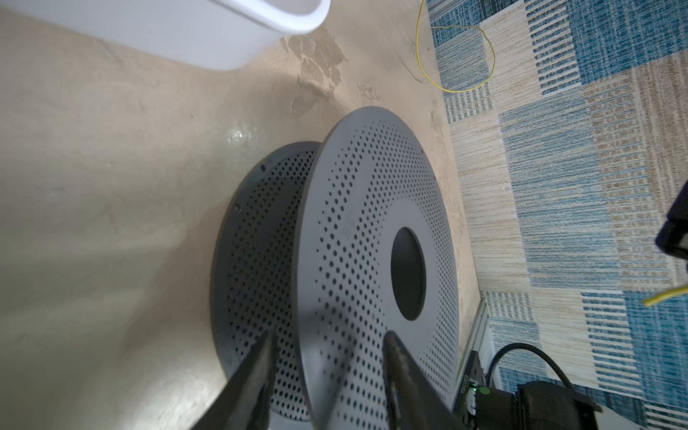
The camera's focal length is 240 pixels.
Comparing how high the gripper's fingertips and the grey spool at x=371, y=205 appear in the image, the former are lower.
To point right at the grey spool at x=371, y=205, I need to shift 0.9 inches right and 1.3 inches up.
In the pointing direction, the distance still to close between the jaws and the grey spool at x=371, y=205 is 2.0 inches.
